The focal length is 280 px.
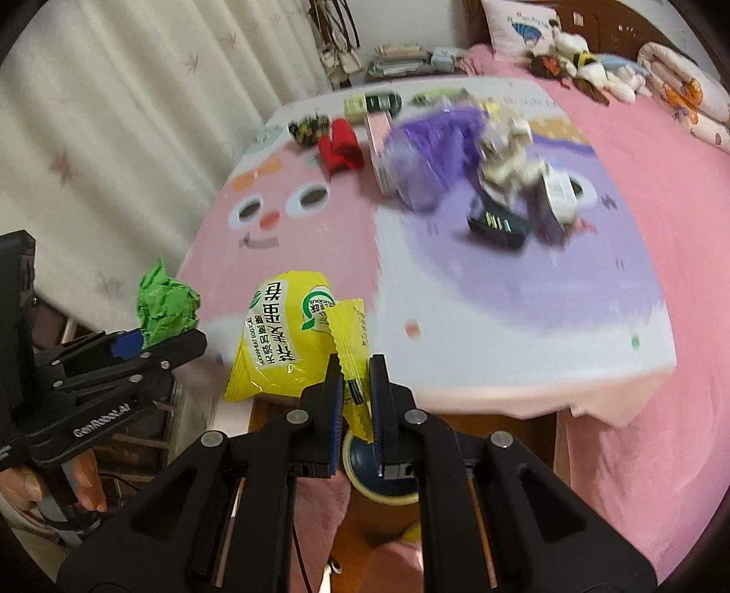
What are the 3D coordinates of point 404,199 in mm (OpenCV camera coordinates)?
(50, -94, 287)

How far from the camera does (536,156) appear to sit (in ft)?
0.978

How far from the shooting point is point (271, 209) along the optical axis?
1.249 ft

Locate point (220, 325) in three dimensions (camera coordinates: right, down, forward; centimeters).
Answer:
(-16.1, 4.4, 30.1)

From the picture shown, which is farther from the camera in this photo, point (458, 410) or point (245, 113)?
point (245, 113)

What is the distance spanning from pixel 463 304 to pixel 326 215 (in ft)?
0.642

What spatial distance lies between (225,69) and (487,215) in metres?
0.658

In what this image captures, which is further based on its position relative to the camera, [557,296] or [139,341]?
[557,296]

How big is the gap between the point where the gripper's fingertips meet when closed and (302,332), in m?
0.033

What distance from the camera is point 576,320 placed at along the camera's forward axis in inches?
7.62

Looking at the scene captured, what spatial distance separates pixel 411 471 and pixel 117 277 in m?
0.527

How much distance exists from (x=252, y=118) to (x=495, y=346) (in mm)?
714

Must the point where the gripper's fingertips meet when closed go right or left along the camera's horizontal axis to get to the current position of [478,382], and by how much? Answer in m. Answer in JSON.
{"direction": "right", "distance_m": 0.094}

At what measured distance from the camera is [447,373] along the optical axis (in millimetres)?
210

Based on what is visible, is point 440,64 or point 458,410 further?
point 440,64

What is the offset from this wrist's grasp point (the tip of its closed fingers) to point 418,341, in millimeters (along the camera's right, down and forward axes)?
(49, 9, 101)

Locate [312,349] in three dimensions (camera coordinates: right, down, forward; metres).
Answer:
(-0.023, 0.030, 0.135)

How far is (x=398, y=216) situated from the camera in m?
0.305

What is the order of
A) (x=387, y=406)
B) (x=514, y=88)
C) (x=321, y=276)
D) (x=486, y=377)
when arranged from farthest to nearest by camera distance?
1. (x=514, y=88)
2. (x=486, y=377)
3. (x=321, y=276)
4. (x=387, y=406)

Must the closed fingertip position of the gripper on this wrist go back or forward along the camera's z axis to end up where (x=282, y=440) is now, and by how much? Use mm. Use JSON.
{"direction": "back", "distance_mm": 64}

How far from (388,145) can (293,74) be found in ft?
2.539

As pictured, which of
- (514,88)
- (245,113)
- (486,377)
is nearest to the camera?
(486,377)

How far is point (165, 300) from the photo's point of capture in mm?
143

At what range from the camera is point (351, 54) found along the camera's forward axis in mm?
916

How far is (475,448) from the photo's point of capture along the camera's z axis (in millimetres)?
67

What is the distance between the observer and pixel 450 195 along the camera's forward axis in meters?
0.301

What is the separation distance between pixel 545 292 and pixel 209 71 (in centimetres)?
73.9
